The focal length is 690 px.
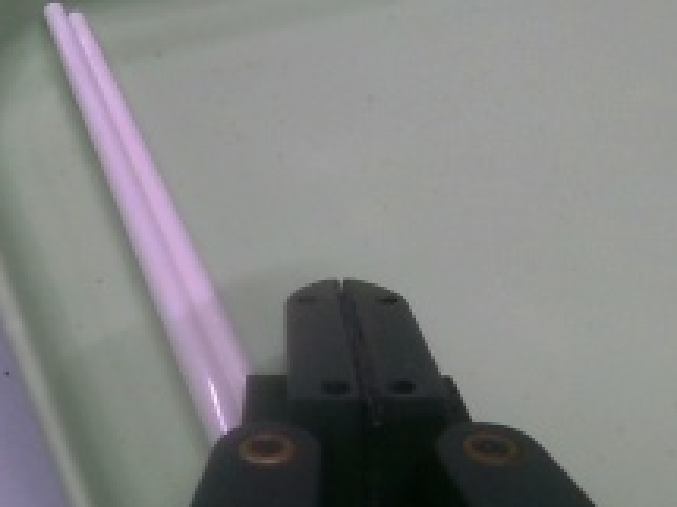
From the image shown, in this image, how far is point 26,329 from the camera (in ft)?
0.306

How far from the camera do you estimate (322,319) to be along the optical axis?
0.293ft

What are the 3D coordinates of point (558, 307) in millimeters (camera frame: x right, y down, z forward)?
(41, 10, 132)

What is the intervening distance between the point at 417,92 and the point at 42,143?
0.248 ft

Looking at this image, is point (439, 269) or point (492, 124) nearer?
point (439, 269)

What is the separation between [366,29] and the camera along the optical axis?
151 mm

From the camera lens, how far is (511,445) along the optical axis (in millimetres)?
71

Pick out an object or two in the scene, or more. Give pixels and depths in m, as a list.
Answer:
- green tray (615, 155): 0.155 m
- white chopsticks (143, 203): 0.116 m

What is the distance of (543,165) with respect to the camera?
147 mm

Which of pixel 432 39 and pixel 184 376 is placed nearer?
pixel 184 376

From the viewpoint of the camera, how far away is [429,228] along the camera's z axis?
5.18 inches

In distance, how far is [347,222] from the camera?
0.417ft

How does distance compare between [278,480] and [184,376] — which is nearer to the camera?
[278,480]

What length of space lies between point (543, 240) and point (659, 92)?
0.058 m

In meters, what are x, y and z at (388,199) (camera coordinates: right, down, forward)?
(0.009, -0.010, 0.132)

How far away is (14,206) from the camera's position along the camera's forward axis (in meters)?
0.109

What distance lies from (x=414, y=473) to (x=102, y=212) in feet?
0.230
